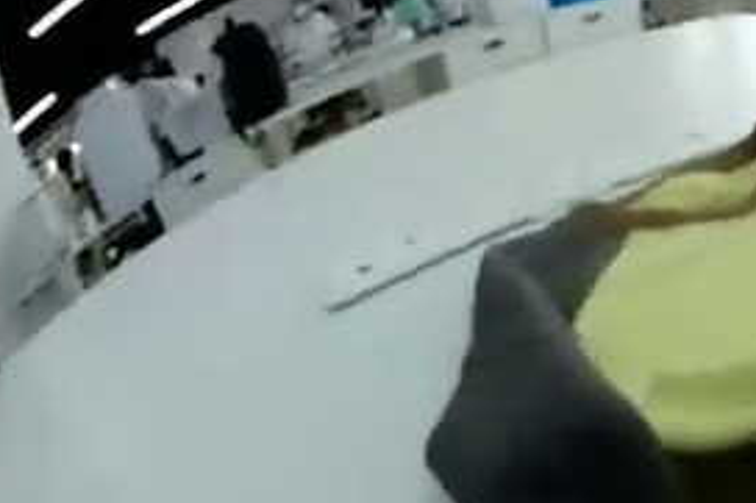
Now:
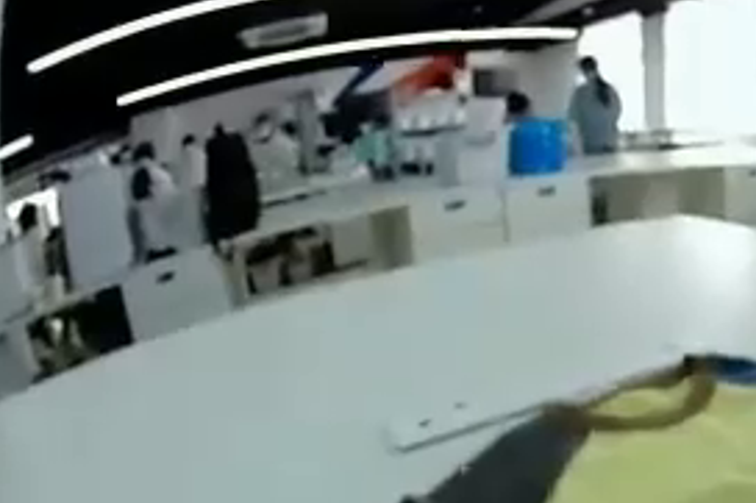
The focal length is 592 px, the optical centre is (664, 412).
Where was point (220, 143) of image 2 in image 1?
[232, 37]
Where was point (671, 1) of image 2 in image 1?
out of view
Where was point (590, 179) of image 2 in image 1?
[641, 1]
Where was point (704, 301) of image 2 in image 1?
[753, 86]
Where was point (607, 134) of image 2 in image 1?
out of view
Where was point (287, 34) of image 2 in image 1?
out of view
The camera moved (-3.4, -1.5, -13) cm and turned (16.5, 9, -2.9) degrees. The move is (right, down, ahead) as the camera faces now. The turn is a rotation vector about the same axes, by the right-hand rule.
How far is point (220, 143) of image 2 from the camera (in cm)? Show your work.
In image 1: (232, 37)
Lens distortion: too large to triangulate
Depth by eye ≈ 151.5 cm
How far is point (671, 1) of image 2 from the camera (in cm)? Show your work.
In image 1: out of view, so can't triangulate
Depth by eye ≈ 480.2 cm
